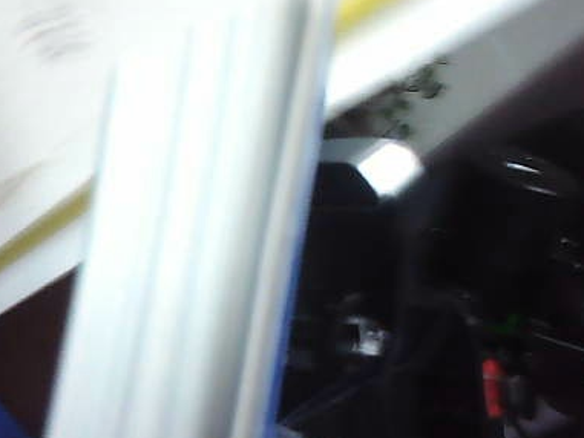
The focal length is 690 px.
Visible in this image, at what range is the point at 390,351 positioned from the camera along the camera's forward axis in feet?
0.840

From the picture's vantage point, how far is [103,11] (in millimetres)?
215

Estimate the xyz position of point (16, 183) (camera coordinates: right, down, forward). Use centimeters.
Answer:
(-9.2, -1.2, 23.1)

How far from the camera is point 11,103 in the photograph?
0.738 ft

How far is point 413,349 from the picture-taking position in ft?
0.831

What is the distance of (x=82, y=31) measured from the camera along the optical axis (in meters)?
0.217

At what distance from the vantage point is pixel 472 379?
25.2 cm

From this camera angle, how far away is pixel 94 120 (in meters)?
0.222

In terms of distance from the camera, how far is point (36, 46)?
220 mm

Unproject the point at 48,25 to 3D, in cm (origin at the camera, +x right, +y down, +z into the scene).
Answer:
(-7.8, -6.2, 21.8)

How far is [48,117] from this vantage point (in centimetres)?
22.4

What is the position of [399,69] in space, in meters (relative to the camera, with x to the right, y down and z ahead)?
(0.039, -0.054, 0.249)
